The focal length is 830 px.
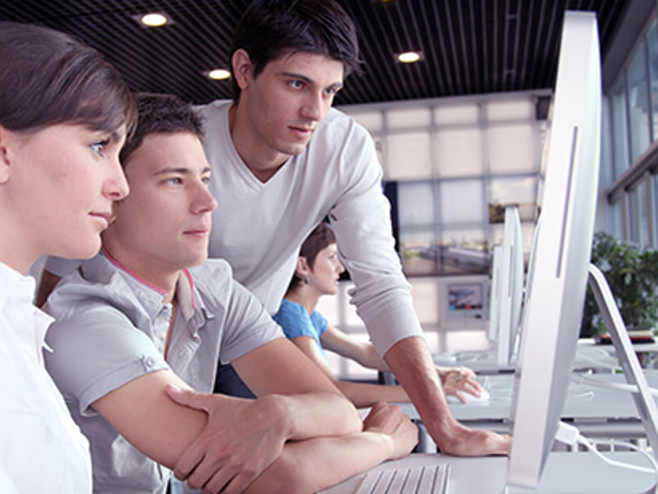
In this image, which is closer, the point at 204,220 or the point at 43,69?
the point at 43,69

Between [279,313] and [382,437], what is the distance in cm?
152

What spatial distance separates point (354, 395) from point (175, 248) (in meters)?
1.31

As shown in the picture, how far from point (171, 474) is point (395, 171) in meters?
8.70

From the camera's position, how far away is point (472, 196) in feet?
32.1

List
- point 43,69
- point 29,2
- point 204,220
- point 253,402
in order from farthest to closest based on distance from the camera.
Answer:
point 29,2 > point 204,220 > point 253,402 > point 43,69

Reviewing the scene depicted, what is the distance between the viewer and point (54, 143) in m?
0.99

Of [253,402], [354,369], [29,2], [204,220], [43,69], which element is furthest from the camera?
[354,369]

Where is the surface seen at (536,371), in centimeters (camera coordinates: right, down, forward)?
(17, 10, 67)

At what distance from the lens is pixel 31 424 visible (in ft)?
2.86

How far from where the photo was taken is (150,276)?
152 cm

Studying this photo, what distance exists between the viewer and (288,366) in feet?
5.47

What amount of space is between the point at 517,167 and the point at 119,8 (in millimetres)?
5118

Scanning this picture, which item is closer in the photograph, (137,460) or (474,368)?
(137,460)

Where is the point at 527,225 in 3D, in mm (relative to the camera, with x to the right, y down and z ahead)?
(2187, -234, 9299)

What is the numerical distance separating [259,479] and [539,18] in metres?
6.66

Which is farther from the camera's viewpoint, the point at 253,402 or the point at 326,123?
the point at 326,123

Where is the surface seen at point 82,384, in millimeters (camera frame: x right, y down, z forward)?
(-383, 212, 1266)

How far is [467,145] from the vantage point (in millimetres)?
9841

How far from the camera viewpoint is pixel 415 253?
983 centimetres

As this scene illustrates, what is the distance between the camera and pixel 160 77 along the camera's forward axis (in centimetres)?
853

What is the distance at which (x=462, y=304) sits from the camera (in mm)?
9735

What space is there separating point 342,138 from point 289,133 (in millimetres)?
222
